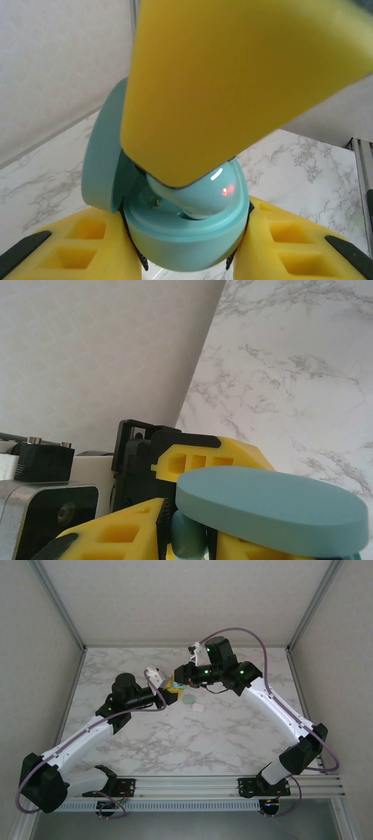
The actual distance between the teal charging case near (186, 239) and the spot at (44, 202) is close to 47 centimeters.
The teal charging case near (186, 239) sits 6 centimeters from the camera.
Out of the spot at (52, 12) and the spot at (203, 17), the one further from the camera is the spot at (52, 12).
The distance between the camera and the spot at (255, 175) comes out to 52 centimeters.
The estimated depth of the spot at (55, 23) from the camera is 52 centimeters.
The real-world distance between the spot at (55, 23) and the spot at (203, 17) is approximately 63 centimeters.
